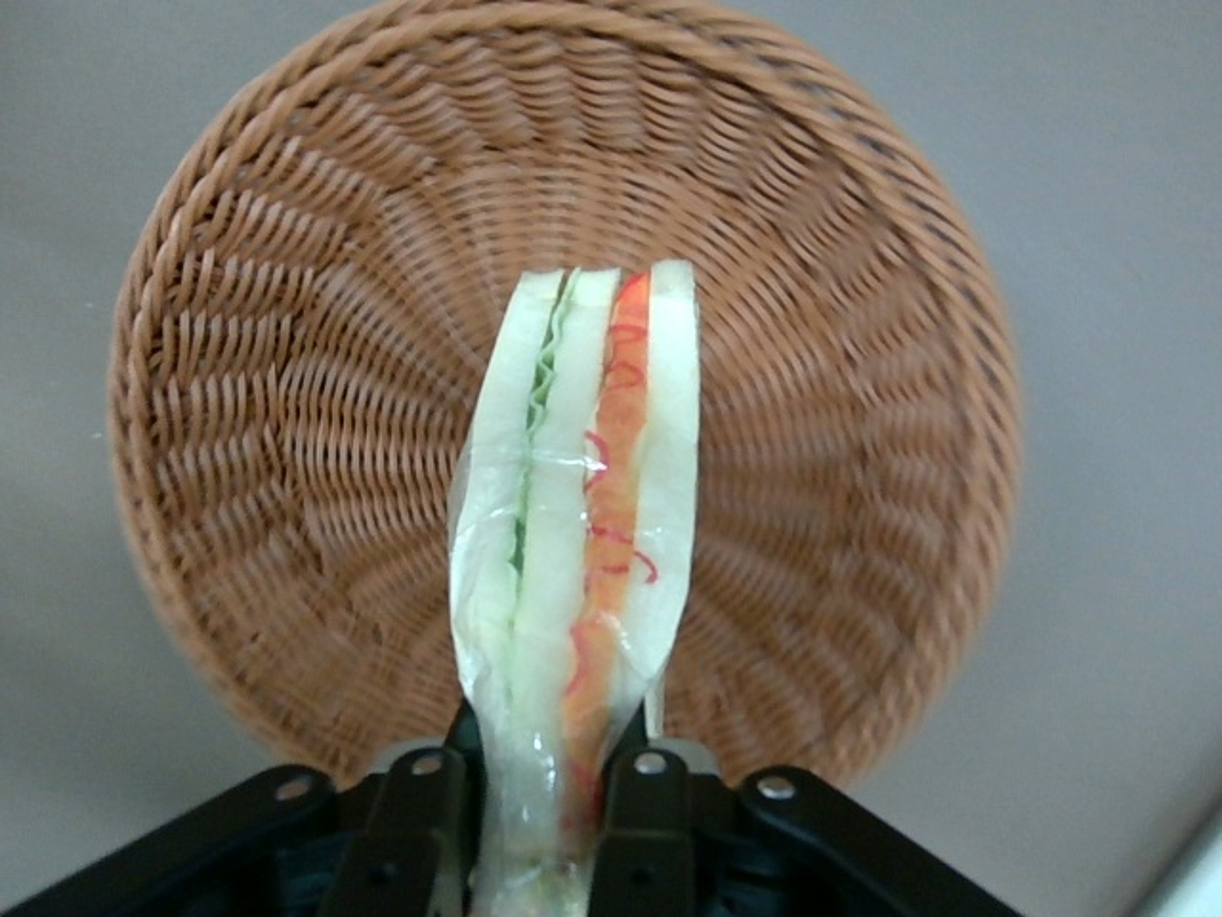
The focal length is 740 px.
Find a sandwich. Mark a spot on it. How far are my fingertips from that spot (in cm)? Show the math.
Where the fingertips would meet: at (561, 706), depth ≈ 16.3 cm
Sandwich: at (573, 554), depth ≈ 14.5 cm
Forward = object depth - fingertip depth = 14.5 - 16.3 = -1.8 cm
Right of the fingertips ≈ 0.4 cm
Down from the fingertips ≈ -3.5 cm
Total distance = √(forward² + right² + down²) = √((-1.8)² + 0.4² + (-3.5)²) = 4.0 cm
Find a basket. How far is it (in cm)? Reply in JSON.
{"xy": [268, 440], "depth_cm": 28.3}
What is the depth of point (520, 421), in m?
0.158
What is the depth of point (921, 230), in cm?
20.6
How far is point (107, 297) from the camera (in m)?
0.287
